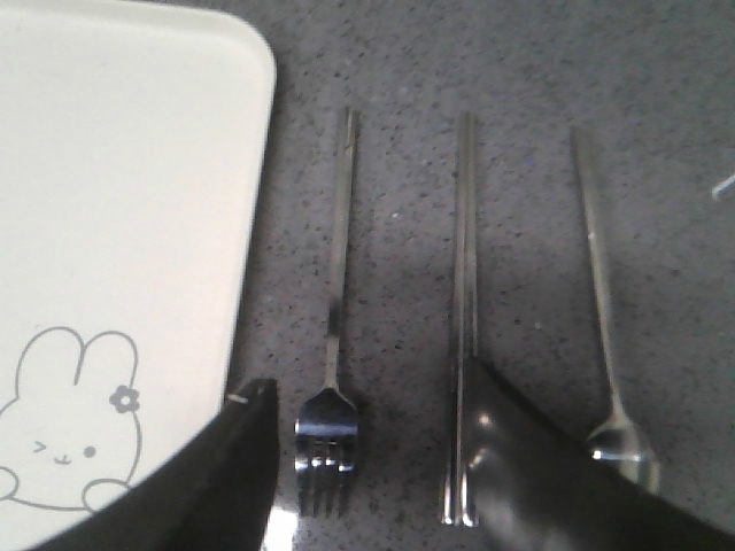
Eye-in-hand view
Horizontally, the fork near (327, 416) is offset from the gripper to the left.
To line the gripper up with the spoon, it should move 0.105 meters to the right and 0.087 meters down.
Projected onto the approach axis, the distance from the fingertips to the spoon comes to 0.104 meters.
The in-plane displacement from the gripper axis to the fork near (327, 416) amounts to 0.018 meters to the left and 0.067 meters down.
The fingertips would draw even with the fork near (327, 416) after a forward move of 0.093 meters.
